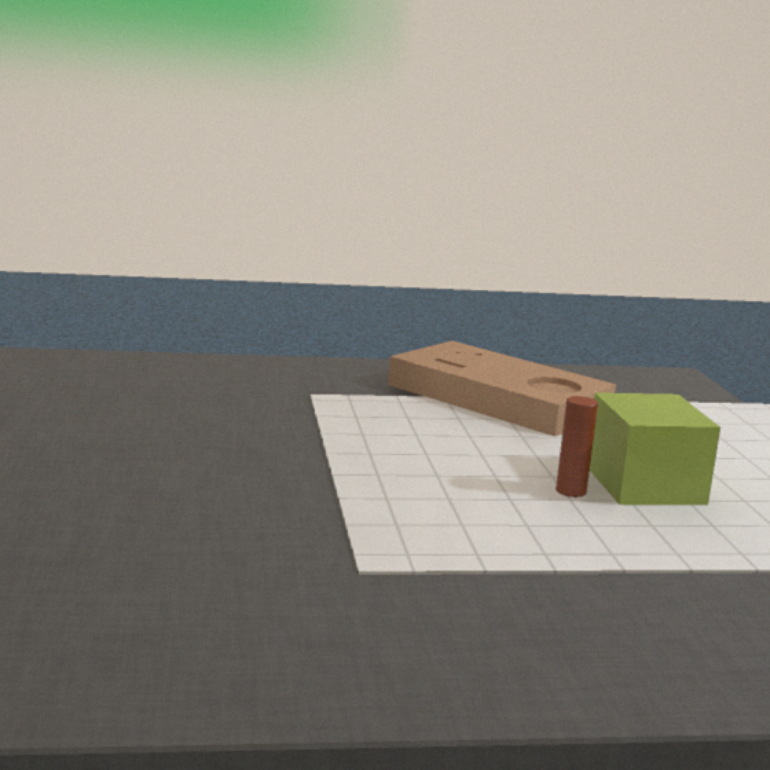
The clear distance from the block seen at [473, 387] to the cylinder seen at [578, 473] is 11.3 cm.
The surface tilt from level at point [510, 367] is 0°.
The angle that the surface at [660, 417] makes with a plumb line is 90°.
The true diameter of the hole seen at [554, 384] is 4.9 cm.
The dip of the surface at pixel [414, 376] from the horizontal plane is 90°.
